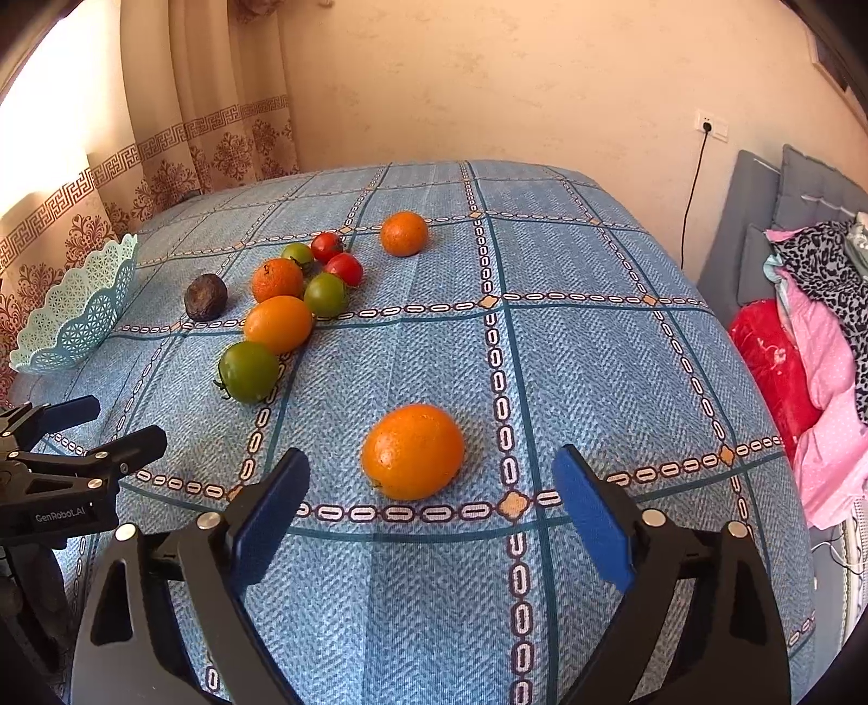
Tell me the distance between the round orange seen at column 414, row 451 and the red tomato seen at column 342, row 265. Measure in millimeters. Tell me briefly.
~153mm
Check whether the width of the round orange seen at column 414, row 451 is under 70mm.
yes
Need to know the nearer one: the green tomato seen at column 248, row 370 or the round orange seen at column 414, row 451. Tell me briefly.
Looks like the round orange.
How distant is the green tomato seen at column 248, row 370 from the blue patterned cloth seen at column 541, row 319? Measure in millimeters. Tell me briefly.
I'd say 168mm.
